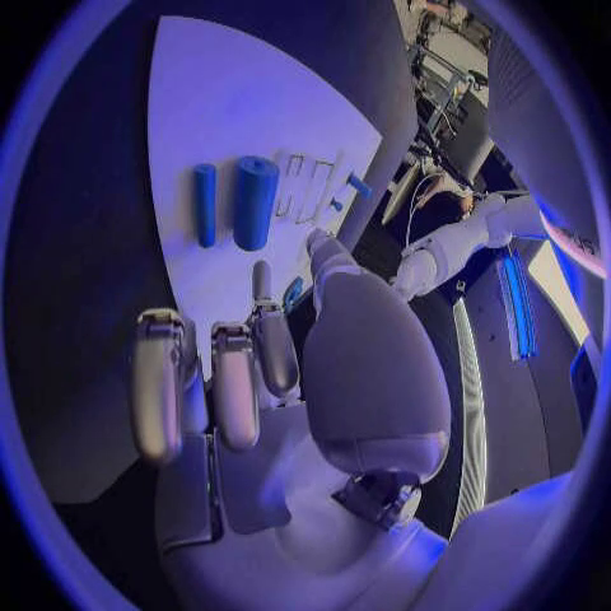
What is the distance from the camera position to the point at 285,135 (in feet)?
0.41

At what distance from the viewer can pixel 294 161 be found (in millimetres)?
139

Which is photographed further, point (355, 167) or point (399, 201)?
point (399, 201)

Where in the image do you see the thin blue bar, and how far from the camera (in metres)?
[204,205], 0.095 metres

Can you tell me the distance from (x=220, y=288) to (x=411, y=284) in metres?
0.38

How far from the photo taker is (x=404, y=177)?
1251 mm

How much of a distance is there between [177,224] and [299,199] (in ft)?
0.43

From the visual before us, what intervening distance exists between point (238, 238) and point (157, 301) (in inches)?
3.43

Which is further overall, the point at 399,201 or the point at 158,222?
the point at 399,201

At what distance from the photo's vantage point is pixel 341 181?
0.26 m

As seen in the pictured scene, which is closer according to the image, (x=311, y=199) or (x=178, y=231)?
(x=178, y=231)

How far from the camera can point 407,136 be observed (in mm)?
396

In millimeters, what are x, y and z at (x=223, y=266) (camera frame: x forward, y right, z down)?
(170, -84, -32)

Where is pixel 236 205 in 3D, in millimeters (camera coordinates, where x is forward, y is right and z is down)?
(123, -53, -63)

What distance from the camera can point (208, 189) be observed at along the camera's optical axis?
9.0 centimetres

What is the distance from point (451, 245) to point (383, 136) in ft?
0.87

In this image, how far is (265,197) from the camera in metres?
0.12

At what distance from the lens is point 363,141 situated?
0.745ft
